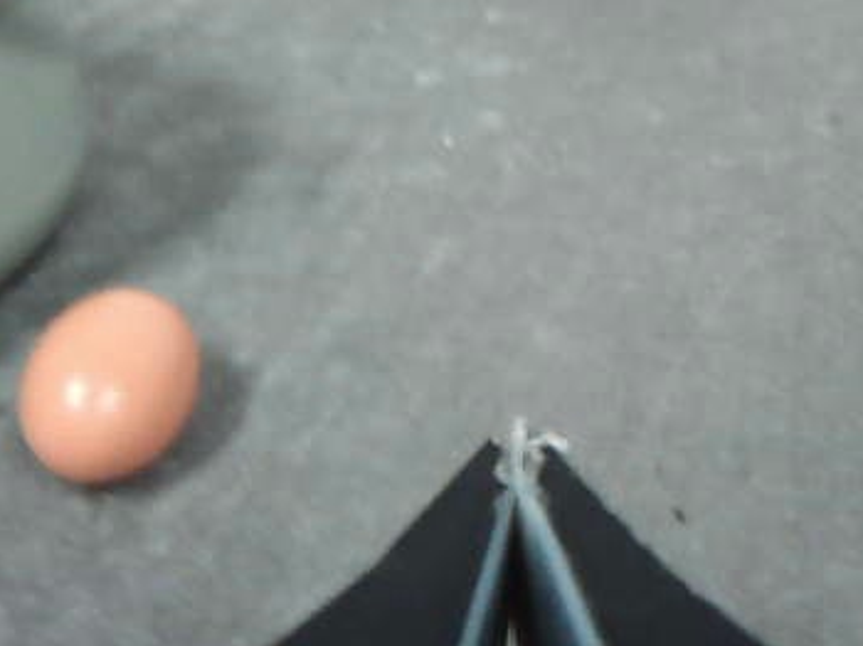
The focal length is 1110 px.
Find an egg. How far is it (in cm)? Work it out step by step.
Position in the image: (109, 383)
Edge pixels: (38, 457), (181, 314)
Span in pixels = sqrt((181 - 38)**2 + (457 - 314)**2) = 202 px
Physical span ~ 5.2 cm
Depth = focal length * physical span / span in pixels = 1110 * 5.2 / 202 = 28.6 cm
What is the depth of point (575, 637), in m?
0.088
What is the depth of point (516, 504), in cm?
11.1
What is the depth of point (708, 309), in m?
0.365
